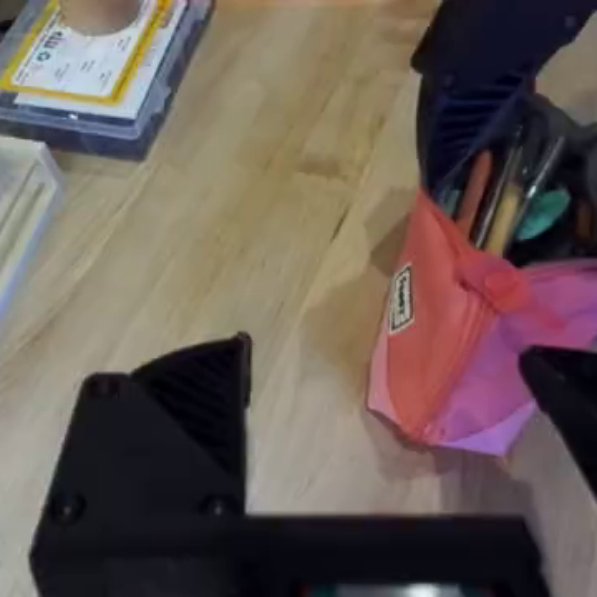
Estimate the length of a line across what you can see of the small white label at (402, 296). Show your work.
True size ≈ 3.4 cm
Endpoints: (402, 269), (402, 329)
Size in the image = 329 - 269 = 60 px
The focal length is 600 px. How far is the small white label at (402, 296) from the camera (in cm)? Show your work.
Distance from the camera = focal length · true size / size in the image = 600 · 3.4 / 60 = 34.0 cm
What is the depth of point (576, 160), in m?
0.368
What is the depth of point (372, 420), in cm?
33.4
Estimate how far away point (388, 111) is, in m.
0.443
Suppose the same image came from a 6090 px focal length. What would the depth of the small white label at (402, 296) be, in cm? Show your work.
Distance from the camera = focal length · true size / size in the image = 6090 · 3.4 / 60 = 345.1 cm
